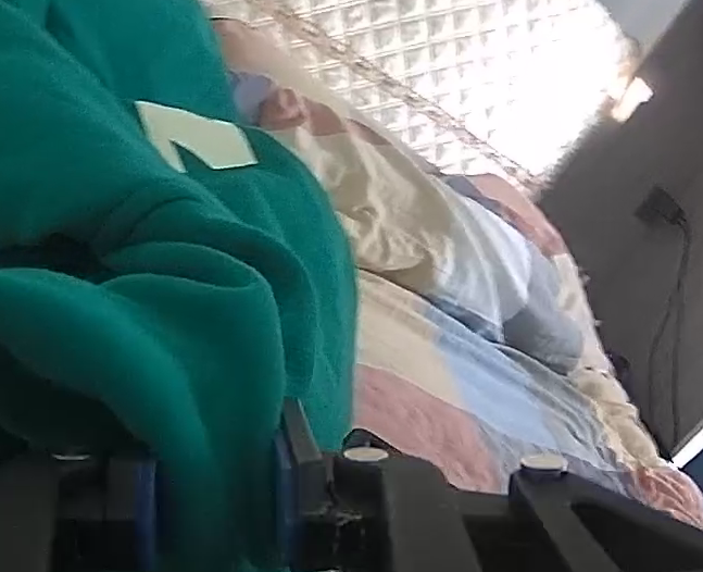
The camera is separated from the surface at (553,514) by 9.2cm.
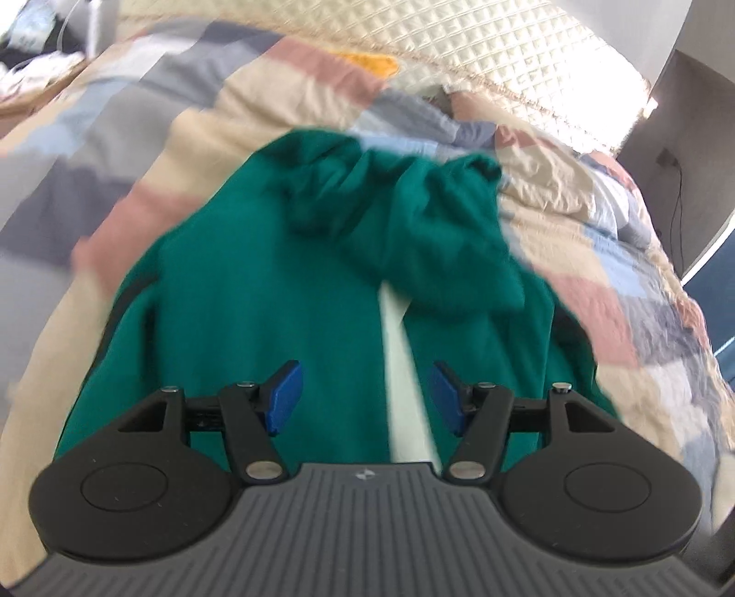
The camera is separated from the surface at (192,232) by 26.4cm.
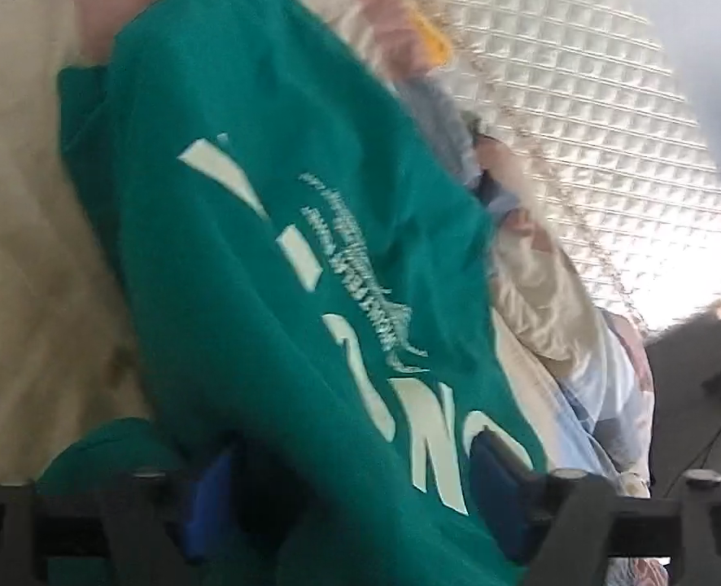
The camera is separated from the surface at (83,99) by 33.6cm.
